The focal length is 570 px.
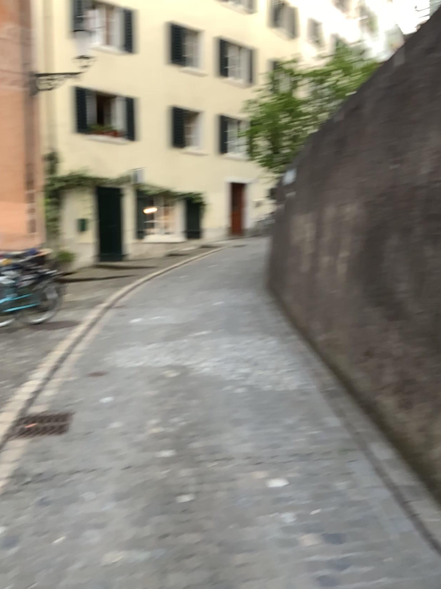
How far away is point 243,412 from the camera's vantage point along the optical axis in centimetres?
438

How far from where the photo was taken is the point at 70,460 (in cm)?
357

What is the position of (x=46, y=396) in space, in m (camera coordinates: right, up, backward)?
(-1.48, -0.87, -4.86)

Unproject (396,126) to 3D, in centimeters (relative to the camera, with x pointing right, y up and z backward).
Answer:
(119, 114, -392)

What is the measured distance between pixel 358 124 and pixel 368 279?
151 centimetres

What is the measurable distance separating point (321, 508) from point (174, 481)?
0.84 metres

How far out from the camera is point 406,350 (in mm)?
3443

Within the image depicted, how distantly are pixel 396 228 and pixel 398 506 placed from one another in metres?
1.74

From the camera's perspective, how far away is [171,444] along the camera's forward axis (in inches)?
150

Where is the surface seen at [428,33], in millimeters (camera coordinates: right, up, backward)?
(1275, 1604, -3557)

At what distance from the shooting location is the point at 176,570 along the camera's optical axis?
96.2 inches

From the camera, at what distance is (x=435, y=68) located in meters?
3.37

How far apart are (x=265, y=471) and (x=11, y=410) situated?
2.25m

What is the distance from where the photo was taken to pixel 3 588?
2335 millimetres

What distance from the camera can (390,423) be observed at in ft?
11.7

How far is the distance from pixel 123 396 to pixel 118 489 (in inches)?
66.1

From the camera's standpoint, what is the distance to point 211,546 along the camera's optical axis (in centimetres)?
262
